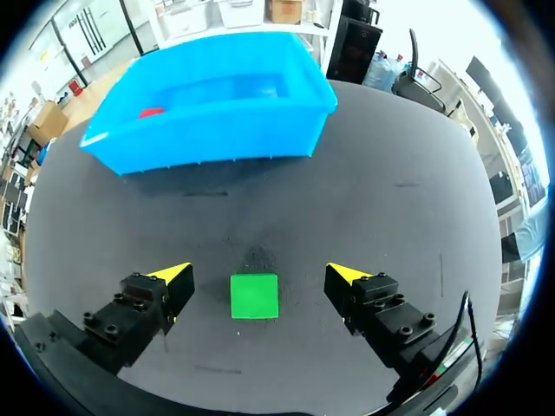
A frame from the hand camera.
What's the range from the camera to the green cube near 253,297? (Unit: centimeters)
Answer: Approx. 10.0 cm.
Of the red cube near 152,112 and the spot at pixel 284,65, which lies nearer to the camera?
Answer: The red cube near 152,112.
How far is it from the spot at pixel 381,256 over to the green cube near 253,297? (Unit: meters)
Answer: Approx. 0.116 m.
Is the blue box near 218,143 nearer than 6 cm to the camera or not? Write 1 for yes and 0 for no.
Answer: 0
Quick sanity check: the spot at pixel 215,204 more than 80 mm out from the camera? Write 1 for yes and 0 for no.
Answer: 1
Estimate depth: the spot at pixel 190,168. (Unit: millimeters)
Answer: Approx. 163 mm.
